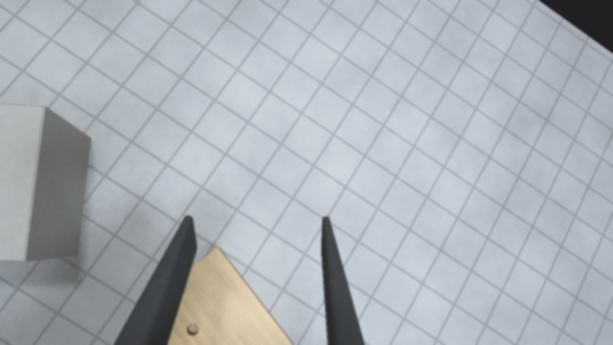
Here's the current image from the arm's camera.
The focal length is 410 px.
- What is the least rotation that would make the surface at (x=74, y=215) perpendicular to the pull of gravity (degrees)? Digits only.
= 90
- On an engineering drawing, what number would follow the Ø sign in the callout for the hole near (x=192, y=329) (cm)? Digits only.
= 0.7
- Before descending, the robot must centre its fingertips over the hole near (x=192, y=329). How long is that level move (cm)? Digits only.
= 6.3
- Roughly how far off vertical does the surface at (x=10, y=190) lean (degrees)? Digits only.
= 90
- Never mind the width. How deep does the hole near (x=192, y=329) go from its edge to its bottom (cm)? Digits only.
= 1.0
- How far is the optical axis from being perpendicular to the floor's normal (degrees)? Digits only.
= 77
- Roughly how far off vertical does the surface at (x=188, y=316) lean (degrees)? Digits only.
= 90
